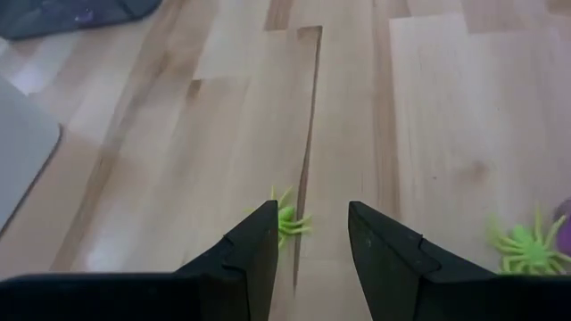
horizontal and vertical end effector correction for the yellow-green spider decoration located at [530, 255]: Right: 81 millimeters and down: 14 millimeters
